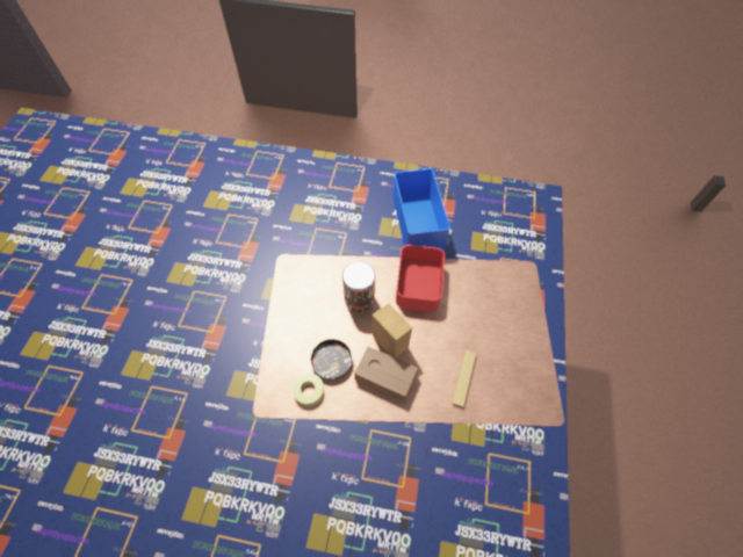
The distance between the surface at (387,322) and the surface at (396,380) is 5 inches.
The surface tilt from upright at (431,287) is 90°.
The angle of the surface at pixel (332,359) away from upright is 90°.
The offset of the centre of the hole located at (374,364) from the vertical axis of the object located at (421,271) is 10 inches.
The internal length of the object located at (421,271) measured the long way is 6 inches.
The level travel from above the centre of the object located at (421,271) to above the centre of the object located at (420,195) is 7 inches.
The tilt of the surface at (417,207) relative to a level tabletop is 0°.
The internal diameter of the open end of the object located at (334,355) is 3 inches.
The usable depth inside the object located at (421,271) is 2 inches.
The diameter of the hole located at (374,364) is 1 inch.
